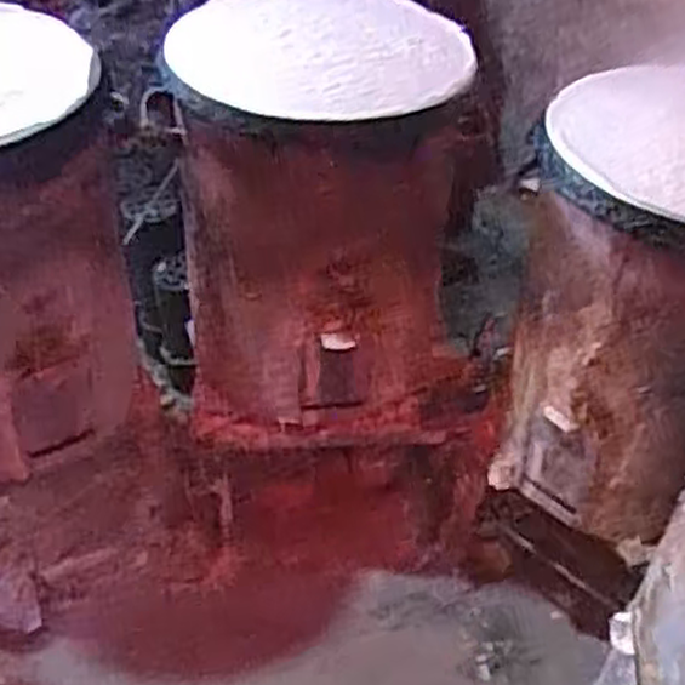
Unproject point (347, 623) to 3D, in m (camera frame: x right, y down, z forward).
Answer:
(0.008, 0.435, 1.518)

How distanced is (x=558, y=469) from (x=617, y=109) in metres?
0.457

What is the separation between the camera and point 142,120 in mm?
1228

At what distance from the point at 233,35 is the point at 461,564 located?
0.895 meters

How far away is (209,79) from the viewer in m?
1.132

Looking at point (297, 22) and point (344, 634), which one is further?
point (344, 634)

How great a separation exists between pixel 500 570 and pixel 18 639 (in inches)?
29.13

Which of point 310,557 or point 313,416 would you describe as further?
point 310,557

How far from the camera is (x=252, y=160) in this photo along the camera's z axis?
3.948 ft

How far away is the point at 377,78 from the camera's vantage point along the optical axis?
45.78 inches

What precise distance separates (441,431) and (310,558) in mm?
342

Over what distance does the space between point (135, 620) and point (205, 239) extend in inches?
23.86

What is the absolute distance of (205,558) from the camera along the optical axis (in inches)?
61.96

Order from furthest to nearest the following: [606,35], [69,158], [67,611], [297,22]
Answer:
1. [606,35]
2. [67,611]
3. [297,22]
4. [69,158]

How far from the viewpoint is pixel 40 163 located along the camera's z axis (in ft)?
3.386

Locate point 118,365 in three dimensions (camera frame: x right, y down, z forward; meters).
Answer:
(-0.289, 0.029, 1.252)

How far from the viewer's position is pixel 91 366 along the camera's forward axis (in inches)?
48.50

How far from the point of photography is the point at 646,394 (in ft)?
3.659

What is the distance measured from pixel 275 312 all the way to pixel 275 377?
102 mm

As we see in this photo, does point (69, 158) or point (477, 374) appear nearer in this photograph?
point (69, 158)

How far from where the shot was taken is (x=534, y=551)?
5.006ft

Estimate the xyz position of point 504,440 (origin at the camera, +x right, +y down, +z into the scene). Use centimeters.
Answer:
(21.9, 13.2, 130.9)

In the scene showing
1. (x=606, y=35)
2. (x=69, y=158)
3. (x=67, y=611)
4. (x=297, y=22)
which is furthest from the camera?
(x=606, y=35)
